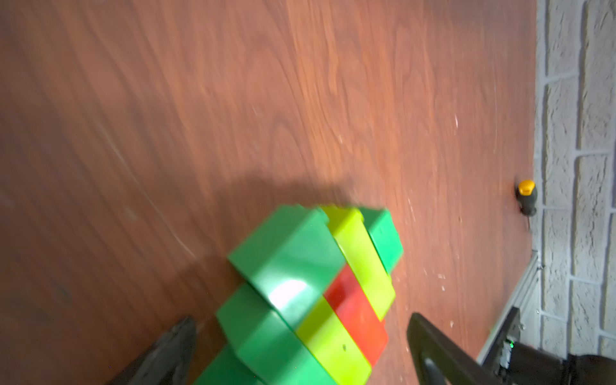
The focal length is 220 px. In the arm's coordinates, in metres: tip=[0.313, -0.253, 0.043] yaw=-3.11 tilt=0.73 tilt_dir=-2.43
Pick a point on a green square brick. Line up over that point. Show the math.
Green square brick: pixel (289, 258)
Spot straight below the gripper: (303, 320)
Offset right in the picture ≈ -0.008 m
Offset up in the picture ≈ 0.028 m
Picture right, in the arm's axes = (cos(yaw), sin(yaw)) = (cos(-3.11), sin(-3.11)) = (-1.000, -0.032)
Picture up, in the arm's axes = (-sin(yaw), cos(yaw)) = (0.032, -1.000)
Move = offset right * picture right + offset up * picture up = -0.008 * (-1.000, -0.032) + 0.028 * (0.032, -1.000) = (0.009, -0.028) m
New position = tip + move = (0.313, -0.253) + (0.009, -0.028) = (0.322, -0.281) m
Distance to move = sqrt(0.009^2 + (-0.028)^2) = 0.029 m
Lined up to begin with (within 0.02 m)? 0.029 >= 0.02, so no
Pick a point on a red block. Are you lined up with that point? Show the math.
Red block: pixel (345, 295)
Spot straight below the gripper: (303, 320)
Offset right in the picture ≈ 0.020 m
Offset up in the picture ≈ 0.007 m
Picture right, in the arm's axes = (cos(yaw), sin(yaw)) = (cos(-3.11), sin(-3.11)) = (-1.000, -0.032)
Picture up, in the arm's axes = (-sin(yaw), cos(yaw)) = (0.032, -1.000)
Move = offset right * picture right + offset up * picture up = 0.020 * (-1.000, -0.032) + 0.007 * (0.032, -1.000) = (-0.020, -0.008) m
New position = tip + move = (0.313, -0.253) + (-0.020, -0.008) = (0.293, -0.261) m
Distance to move = sqrt((-0.020)^2 + (-0.008)^2) = 0.022 m
Lined up (within 0.02 m)? 0.022 >= 0.02, so no
